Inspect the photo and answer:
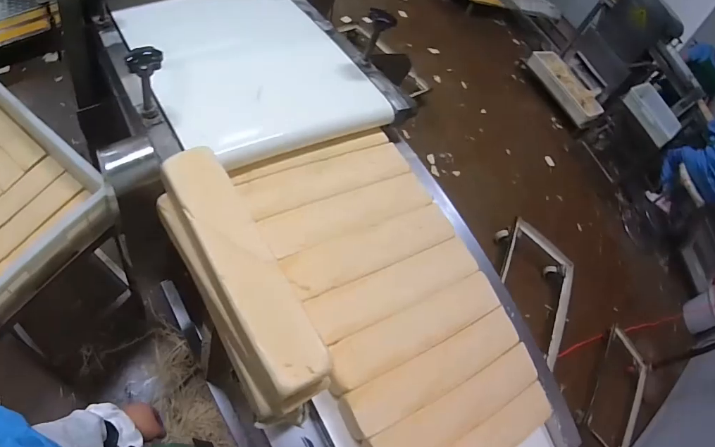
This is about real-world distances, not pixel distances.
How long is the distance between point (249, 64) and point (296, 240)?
0.389m

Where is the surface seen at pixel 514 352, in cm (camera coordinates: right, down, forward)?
(29.8, 22.2, 73.7)

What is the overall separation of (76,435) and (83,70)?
89.3cm

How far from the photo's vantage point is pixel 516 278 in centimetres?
204.3

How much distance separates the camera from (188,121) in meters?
0.694

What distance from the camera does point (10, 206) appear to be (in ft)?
2.493

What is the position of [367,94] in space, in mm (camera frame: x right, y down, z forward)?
(30, -261, 862)

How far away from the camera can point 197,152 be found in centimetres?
57.2

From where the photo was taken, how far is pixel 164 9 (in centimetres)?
85.9

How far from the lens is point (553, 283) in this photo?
213.1cm

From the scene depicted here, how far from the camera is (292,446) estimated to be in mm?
574

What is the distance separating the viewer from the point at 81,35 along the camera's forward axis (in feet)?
2.654

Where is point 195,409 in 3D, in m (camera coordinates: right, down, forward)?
(-0.519, 0.618, 1.265)

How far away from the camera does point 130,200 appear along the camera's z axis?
1.879 feet
